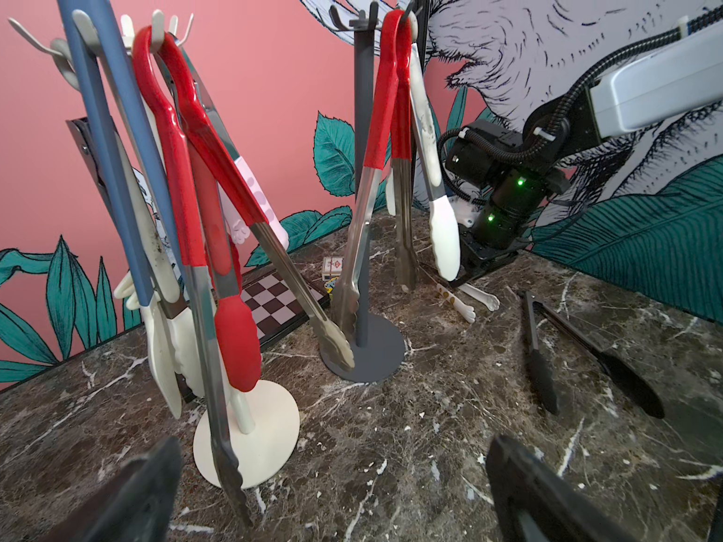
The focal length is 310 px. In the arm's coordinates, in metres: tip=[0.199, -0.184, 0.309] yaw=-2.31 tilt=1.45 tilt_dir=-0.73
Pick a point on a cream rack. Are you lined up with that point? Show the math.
Cream rack: at (257, 437)
Spot straight below the gripper: below the picture
Offset right in the picture ≈ -0.116 m
Offset up in the picture ≈ 0.177 m
Picture right, in the arm's axes = (cos(yaw), sin(yaw)) = (cos(-2.31), sin(-2.31)) = (-0.674, -0.739)
Picture up, in the arm's axes = (-sin(yaw), cos(yaw)) = (0.739, -0.674)
Move = offset right × picture right + offset up × picture up = -0.116 × (-0.674, -0.739) + 0.177 × (0.739, -0.674) = (0.209, -0.034) m
New position = tip + move = (0.199, -0.184) + (0.209, -0.034) = (0.408, -0.218) m
Distance to move = √(0.209² + (-0.034)²) = 0.212 m
Lined up (within 0.02 m)? 0.212 ≥ 0.02, so no
